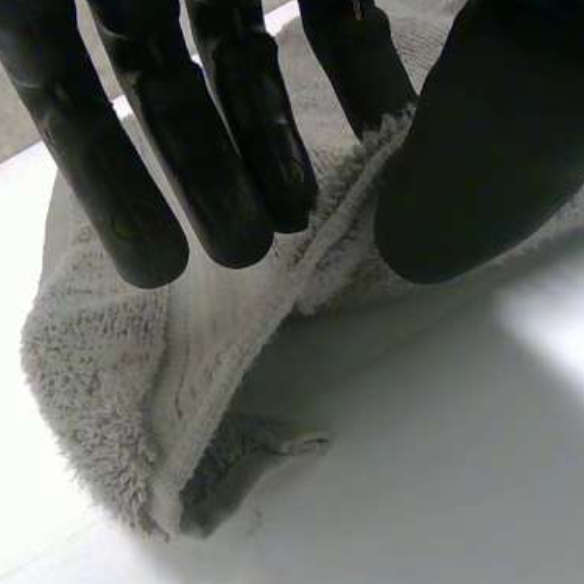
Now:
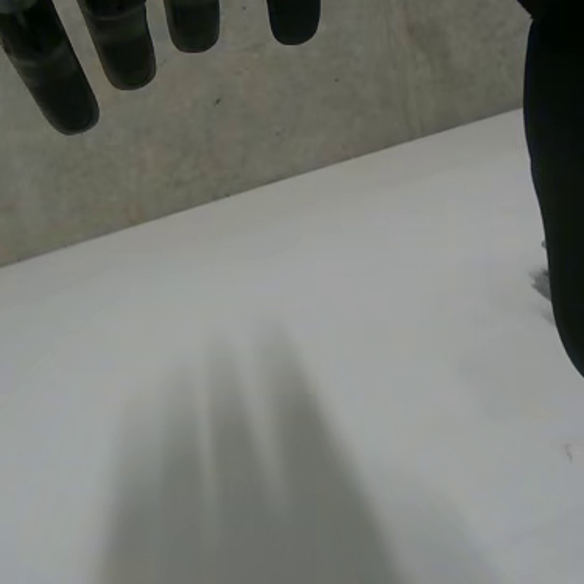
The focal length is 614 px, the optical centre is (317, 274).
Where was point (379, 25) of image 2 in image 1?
out of view
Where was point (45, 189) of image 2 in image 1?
out of view
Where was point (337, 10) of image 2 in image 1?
out of view
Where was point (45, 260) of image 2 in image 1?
out of view
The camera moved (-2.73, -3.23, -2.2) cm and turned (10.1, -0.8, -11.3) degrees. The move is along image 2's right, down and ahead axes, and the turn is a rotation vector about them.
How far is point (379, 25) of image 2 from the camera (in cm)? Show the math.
Match in image 1: out of view, so can't triangulate
Estimated depth ~ 65.4 cm
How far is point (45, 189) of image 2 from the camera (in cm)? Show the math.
Match in image 1: out of view, so can't triangulate
Estimated depth ~ 63.7 cm
